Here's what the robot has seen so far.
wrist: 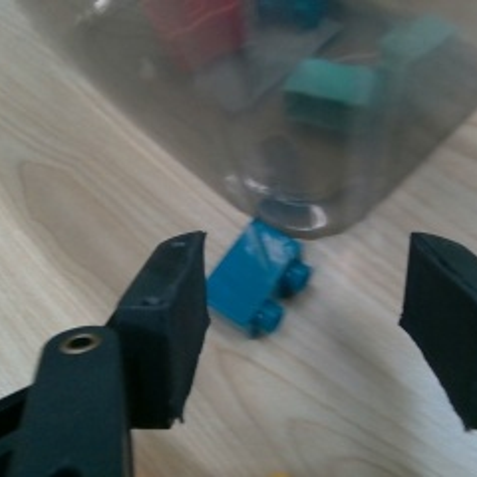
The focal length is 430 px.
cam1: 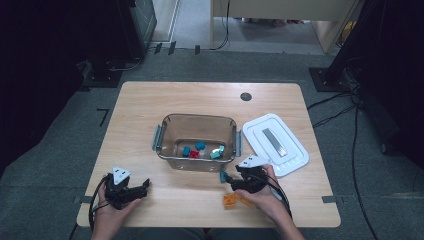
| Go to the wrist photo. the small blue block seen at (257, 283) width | 0.9 inches |
